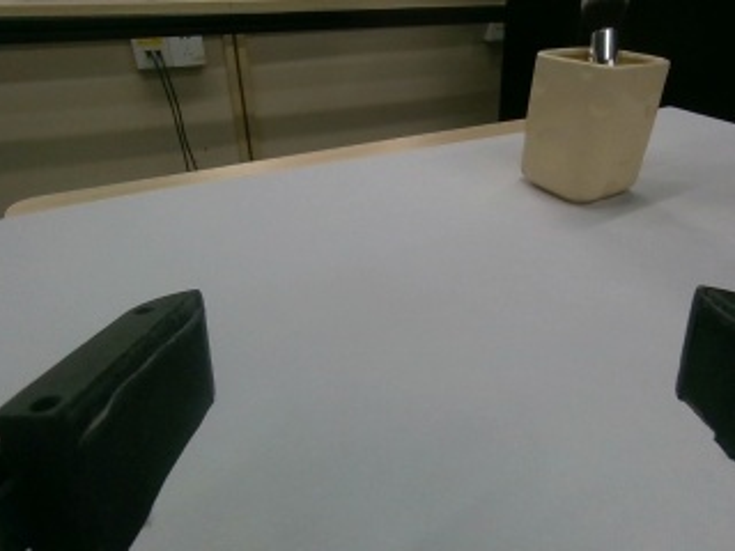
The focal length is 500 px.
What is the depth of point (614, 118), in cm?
36.2
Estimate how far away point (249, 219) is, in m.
0.370
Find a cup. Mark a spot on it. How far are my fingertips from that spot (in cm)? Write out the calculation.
Where the fingertips would meet: pixel (440, 304), depth ≈ 11.2 cm
Cup: pixel (596, 122), depth ≈ 36.4 cm
Forward = object depth − fingertip depth = 36.4 − 11.2 = 25.2 cm
Right of the fingertips ≈ 13.8 cm
Down from the fingertips ≈ -11.8 cm
Distance = √(forward² + right² + down²) = √(25.2² + 13.8² + (-11.8)²) = 31.1 cm
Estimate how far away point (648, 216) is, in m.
0.389
